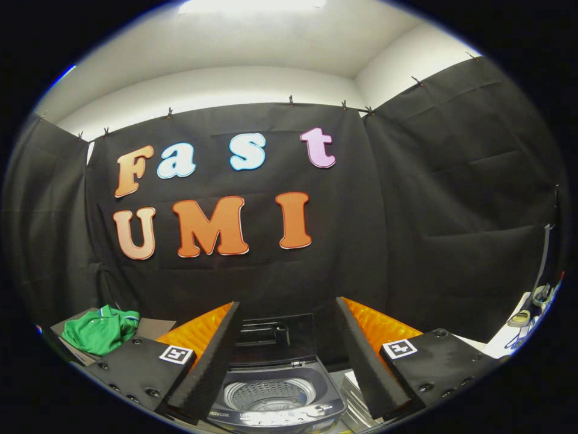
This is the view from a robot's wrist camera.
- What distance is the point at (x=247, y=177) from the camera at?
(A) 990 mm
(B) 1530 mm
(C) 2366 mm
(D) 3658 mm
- A
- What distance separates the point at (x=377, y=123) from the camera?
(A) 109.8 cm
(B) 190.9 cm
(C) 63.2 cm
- A
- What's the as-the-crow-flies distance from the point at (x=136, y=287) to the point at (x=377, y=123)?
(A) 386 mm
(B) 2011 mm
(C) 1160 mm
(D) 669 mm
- B
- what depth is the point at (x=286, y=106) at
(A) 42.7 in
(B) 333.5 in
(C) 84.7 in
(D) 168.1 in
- A
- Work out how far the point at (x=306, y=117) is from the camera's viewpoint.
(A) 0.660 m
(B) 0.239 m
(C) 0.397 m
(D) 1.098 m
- D
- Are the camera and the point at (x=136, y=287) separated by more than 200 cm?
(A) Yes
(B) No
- B
